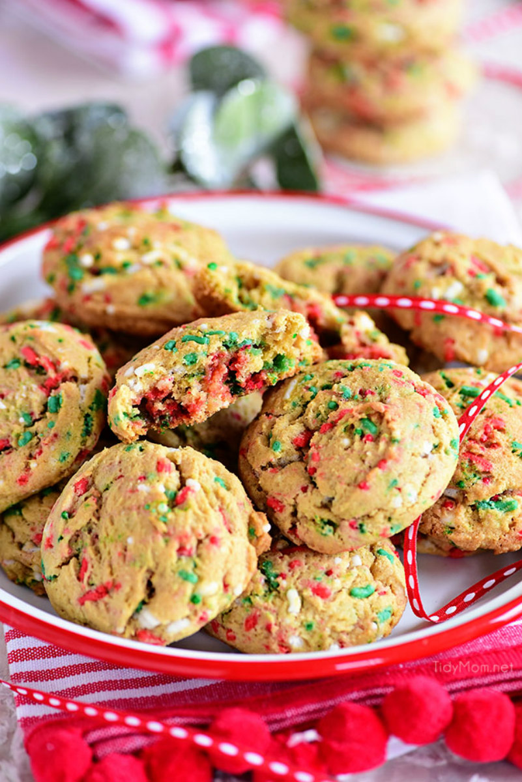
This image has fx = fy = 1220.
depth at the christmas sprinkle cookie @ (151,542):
32.5 cm
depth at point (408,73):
56.2 cm
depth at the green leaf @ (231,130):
52.6 cm
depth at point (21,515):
35.9 cm
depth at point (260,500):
34.9 cm
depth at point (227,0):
71.5 cm
